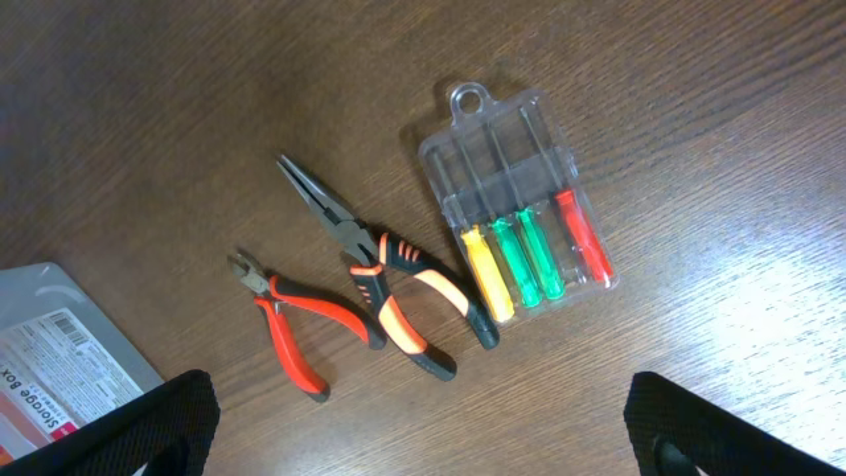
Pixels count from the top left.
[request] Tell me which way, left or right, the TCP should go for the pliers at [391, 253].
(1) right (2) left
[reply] 2
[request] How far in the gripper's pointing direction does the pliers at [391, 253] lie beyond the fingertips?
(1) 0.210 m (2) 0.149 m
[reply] 2
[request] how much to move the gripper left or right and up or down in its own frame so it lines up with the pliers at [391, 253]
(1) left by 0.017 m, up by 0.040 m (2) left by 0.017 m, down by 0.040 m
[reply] 2
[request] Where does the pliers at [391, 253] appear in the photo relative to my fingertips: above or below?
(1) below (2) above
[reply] 2
